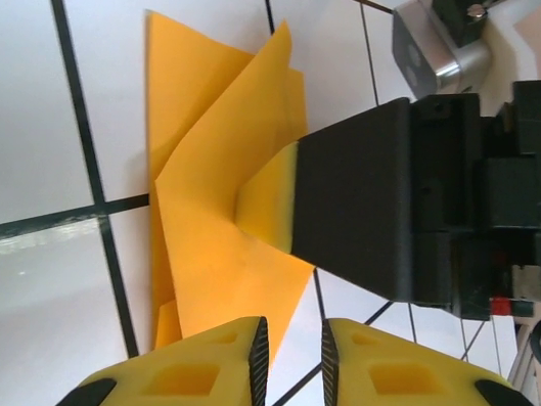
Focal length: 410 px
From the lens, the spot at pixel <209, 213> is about 157mm away.
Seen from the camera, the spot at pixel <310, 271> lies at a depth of 200mm.
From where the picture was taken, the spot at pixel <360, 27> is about 261mm away.
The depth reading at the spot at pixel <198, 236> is 152mm.
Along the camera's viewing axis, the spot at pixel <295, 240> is 126mm out.
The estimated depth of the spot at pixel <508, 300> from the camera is 114mm.
